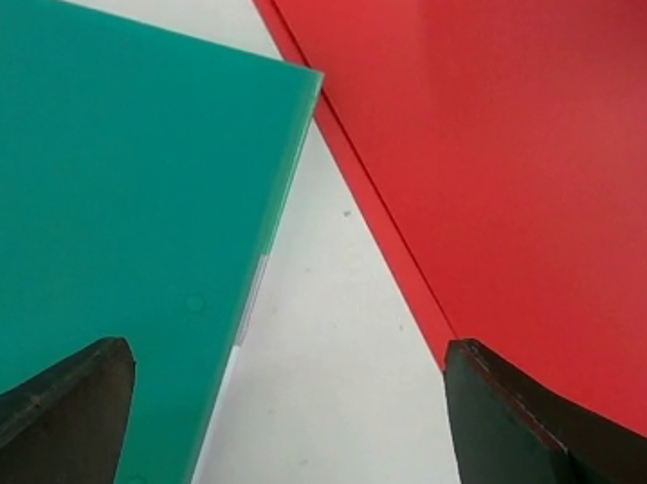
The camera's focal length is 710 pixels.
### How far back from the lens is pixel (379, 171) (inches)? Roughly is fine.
13 in or so.

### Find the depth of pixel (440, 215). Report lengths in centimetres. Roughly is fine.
Depth: 32 cm.

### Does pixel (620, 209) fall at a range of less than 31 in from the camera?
Yes.

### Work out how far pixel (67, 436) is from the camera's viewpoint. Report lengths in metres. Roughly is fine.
About 0.11 m from the camera.

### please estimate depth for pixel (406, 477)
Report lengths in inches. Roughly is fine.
It's roughly 13 in from the lens.

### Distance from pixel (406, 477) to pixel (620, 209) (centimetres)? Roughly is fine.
It comes to 15 cm.

